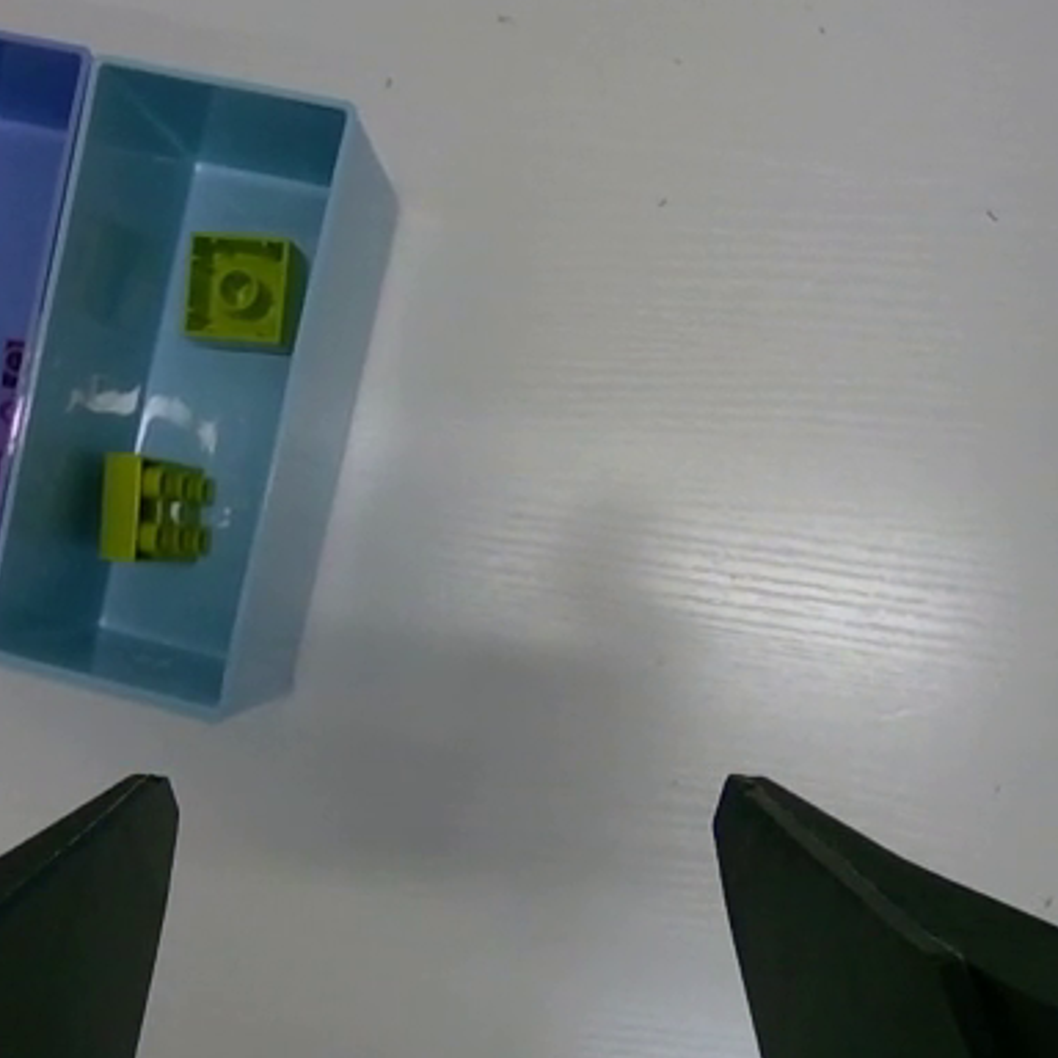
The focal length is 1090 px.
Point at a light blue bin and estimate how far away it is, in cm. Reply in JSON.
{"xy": [183, 158], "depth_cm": 34.4}
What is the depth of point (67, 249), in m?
0.293
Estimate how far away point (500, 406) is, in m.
0.349
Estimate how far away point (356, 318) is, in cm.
33.2
